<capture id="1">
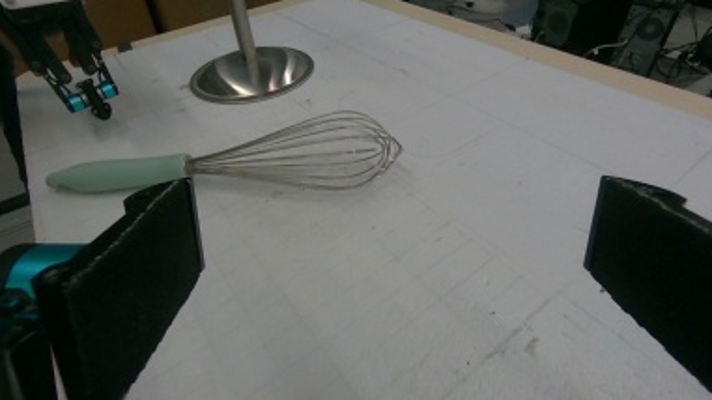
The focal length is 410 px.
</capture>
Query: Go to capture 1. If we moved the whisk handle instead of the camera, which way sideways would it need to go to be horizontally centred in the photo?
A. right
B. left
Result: A
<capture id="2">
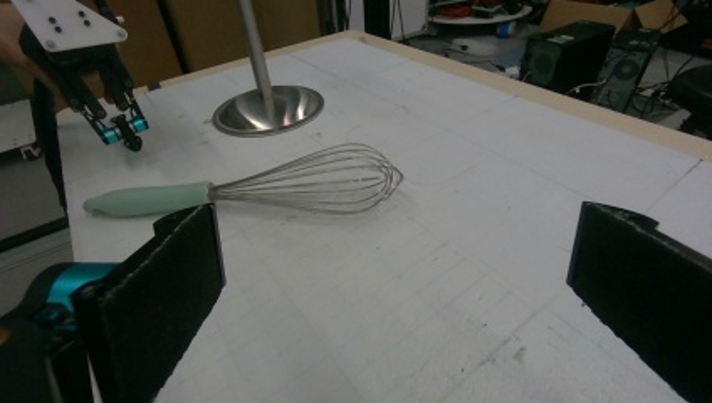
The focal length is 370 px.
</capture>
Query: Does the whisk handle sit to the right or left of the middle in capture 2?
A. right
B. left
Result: B
